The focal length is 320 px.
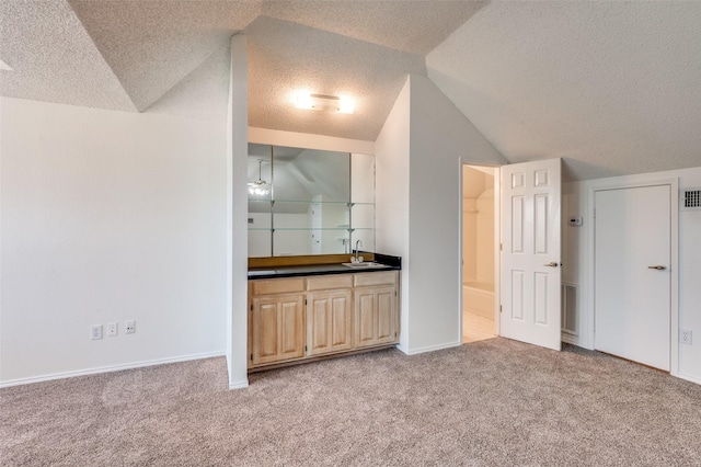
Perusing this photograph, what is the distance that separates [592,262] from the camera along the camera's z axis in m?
3.36

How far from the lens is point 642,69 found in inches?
88.2

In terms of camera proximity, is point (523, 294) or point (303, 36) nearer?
point (303, 36)

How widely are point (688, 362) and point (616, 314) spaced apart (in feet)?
1.98

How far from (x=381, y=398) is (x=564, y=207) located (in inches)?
114

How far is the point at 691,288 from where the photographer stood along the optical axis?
270 cm

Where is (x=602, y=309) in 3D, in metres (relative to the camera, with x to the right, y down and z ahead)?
(2.60, 0.78, 3.29)

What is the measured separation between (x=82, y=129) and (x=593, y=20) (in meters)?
3.98

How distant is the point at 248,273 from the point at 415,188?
1.80m

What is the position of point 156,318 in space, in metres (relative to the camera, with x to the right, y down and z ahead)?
(-1.82, 0.80, 3.00)

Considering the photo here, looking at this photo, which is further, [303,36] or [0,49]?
[303,36]

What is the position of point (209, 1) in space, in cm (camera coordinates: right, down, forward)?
(-86, -142, 196)

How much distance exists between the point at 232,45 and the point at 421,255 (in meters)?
2.49

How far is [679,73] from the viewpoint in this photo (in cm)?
215

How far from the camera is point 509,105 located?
311 cm

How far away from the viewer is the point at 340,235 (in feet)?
12.4

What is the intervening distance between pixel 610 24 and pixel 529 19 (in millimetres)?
505

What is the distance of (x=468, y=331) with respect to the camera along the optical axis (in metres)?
3.99

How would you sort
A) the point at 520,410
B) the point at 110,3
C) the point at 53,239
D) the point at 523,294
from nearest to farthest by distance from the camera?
the point at 110,3, the point at 520,410, the point at 53,239, the point at 523,294

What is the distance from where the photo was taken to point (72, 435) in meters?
1.92

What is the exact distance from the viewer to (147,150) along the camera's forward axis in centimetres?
295

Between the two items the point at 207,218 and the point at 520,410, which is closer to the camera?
the point at 520,410

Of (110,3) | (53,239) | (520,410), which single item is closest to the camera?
(110,3)
